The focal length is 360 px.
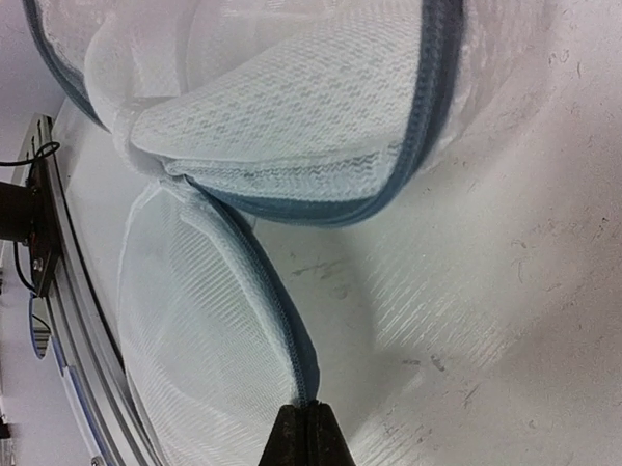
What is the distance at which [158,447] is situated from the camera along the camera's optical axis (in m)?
0.165

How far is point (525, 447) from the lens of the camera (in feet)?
0.272

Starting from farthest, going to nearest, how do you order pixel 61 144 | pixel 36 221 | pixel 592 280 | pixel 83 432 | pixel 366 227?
1. pixel 61 144
2. pixel 36 221
3. pixel 83 432
4. pixel 366 227
5. pixel 592 280

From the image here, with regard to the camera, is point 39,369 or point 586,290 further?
point 39,369

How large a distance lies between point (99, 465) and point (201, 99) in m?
0.253

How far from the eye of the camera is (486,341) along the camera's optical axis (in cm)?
9.8

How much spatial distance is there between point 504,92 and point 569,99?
0.93 inches

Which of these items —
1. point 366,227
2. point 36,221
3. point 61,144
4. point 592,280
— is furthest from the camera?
point 61,144

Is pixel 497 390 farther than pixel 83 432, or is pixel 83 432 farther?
pixel 83 432

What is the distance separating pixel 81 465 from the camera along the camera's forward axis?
0.227 meters

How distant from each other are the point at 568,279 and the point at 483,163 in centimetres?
4.6

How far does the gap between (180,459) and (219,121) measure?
17.0 cm

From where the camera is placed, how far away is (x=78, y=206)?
0.289 meters

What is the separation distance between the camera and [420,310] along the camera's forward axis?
4.39 inches

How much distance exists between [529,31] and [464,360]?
0.119 metres

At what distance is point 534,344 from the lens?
0.293 feet

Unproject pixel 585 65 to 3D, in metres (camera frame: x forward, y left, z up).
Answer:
(0.088, -0.094, 0.058)

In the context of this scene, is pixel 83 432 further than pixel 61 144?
No

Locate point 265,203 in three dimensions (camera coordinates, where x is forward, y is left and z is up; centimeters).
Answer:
(10.5, 1.4, 0.9)

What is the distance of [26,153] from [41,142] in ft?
0.217

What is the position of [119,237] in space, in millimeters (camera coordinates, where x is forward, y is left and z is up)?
(227, 134, -2)

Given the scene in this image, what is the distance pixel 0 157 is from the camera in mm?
406

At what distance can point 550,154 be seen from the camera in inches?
3.71
